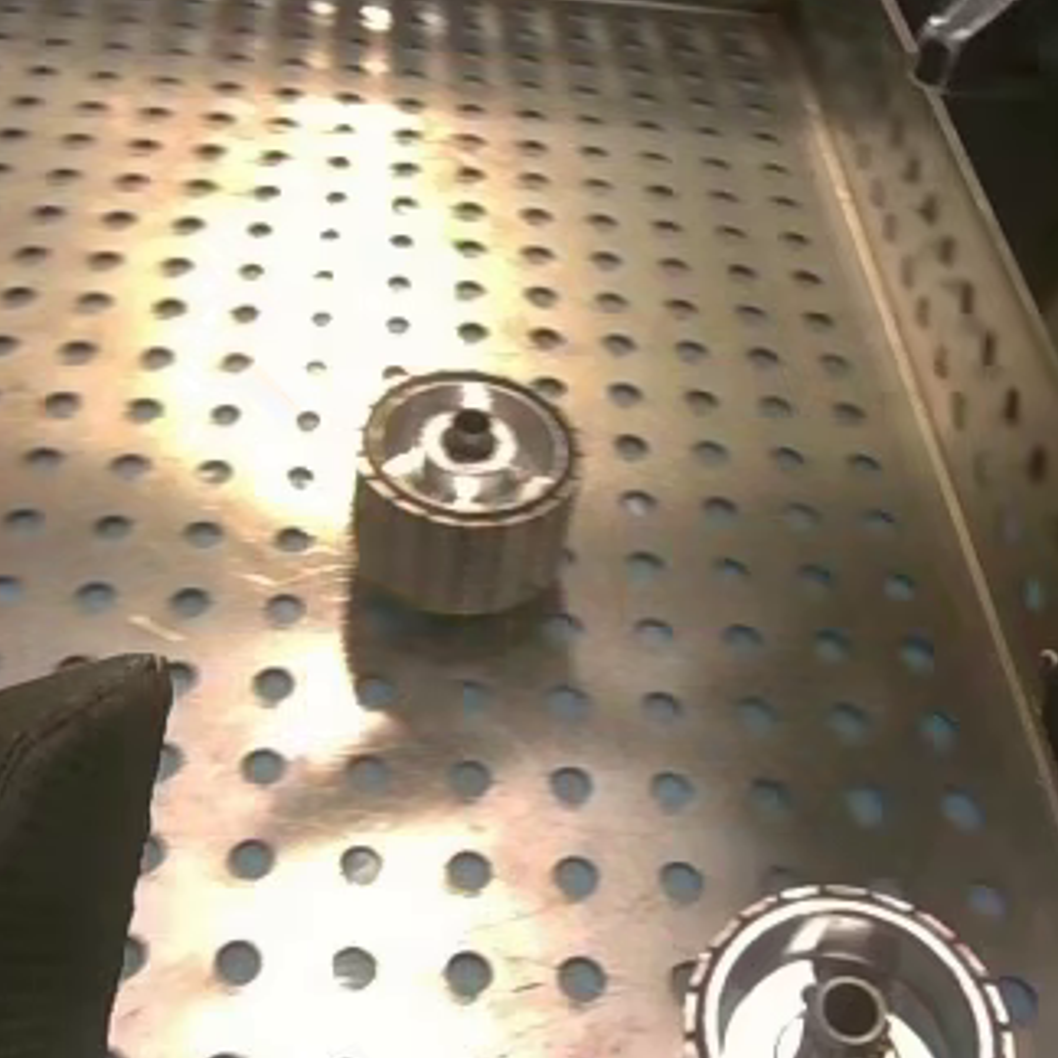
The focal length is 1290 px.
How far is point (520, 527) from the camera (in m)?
0.192
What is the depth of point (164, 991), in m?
0.163
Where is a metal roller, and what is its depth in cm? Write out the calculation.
Location: (468, 475)
Opposite edges: (465, 373), (465, 612)
Span in the image = 612 - 373 = 239 px
Actual span ≈ 3.9 cm
Depth = focal length * actual span / span in the image = 1290 * 3.9 / 239 = 21.1 cm
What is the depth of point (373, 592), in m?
0.211
